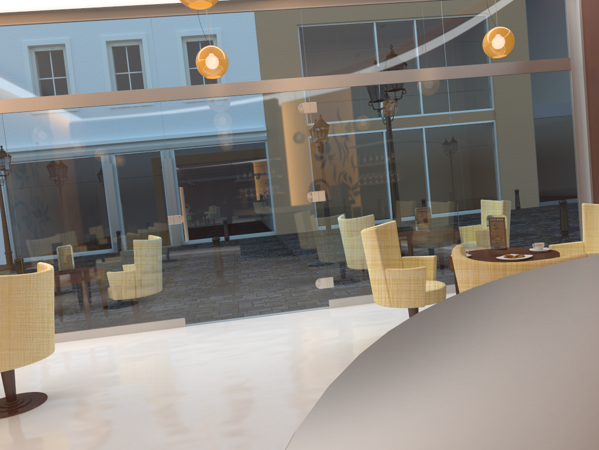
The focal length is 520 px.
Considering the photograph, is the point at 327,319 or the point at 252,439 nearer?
the point at 252,439

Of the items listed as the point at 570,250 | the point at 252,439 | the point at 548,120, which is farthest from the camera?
the point at 548,120

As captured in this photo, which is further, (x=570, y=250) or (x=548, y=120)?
(x=548, y=120)

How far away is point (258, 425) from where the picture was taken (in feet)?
10.3

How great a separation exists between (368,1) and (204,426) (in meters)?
4.82

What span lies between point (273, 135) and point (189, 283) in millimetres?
1905

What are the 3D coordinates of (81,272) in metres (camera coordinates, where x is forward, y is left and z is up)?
(5.65, 2.37, -0.52)

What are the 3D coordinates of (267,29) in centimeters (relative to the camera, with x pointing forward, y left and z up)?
(575, 36, 217)

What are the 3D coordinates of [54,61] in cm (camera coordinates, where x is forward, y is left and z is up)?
(551, 260, 173)

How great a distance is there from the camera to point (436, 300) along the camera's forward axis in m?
4.28

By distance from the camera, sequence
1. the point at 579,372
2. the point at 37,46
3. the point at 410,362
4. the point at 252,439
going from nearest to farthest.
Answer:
the point at 579,372 < the point at 410,362 < the point at 252,439 < the point at 37,46

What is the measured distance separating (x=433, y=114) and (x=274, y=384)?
375 centimetres

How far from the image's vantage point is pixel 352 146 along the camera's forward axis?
5.94m

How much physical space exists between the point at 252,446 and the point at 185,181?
3478 millimetres

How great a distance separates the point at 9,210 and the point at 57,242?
592mm

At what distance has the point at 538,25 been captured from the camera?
20.1ft

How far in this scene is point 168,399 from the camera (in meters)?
3.69

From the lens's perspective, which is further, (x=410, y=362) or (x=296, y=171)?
(x=296, y=171)

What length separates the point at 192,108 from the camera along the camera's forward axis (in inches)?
224

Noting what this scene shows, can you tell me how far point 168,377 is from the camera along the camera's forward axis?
417 centimetres

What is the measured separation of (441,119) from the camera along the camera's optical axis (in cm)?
605

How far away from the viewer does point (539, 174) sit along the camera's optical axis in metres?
6.23

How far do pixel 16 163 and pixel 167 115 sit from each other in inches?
65.4
